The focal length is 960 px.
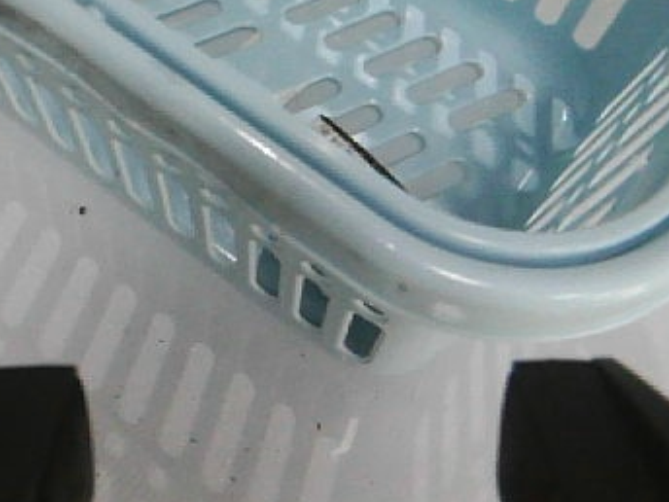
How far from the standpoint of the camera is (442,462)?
1.198 ft

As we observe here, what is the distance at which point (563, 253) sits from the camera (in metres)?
0.191

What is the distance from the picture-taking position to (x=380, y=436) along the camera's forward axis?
365 millimetres

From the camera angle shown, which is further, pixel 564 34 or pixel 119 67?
pixel 564 34

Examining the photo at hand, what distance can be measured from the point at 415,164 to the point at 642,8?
10.5cm

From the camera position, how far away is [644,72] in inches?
14.28

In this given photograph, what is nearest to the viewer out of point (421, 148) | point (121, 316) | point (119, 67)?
point (119, 67)

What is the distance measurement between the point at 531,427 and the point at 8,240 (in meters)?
0.308

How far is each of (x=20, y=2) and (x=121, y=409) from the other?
194 millimetres

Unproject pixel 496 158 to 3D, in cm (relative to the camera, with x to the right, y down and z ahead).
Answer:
(6.8, -3.9, 40.7)

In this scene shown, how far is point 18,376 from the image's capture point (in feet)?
0.354

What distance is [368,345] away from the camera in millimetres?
327

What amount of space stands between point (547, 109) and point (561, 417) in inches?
13.10

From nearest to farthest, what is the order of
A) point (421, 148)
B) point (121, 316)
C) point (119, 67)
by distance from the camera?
point (119, 67) < point (121, 316) < point (421, 148)

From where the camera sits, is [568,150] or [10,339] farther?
[568,150]

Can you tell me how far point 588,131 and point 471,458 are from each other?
14.1 cm

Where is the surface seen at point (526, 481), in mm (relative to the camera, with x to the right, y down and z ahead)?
(20, 25, 108)

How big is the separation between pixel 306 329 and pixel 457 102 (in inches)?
5.02

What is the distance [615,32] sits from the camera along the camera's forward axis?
38.6 centimetres

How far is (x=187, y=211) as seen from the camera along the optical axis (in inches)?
12.97

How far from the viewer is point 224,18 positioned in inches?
16.46

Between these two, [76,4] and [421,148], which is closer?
[76,4]

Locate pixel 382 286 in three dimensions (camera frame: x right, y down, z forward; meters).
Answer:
(0.009, 0.007, 0.193)
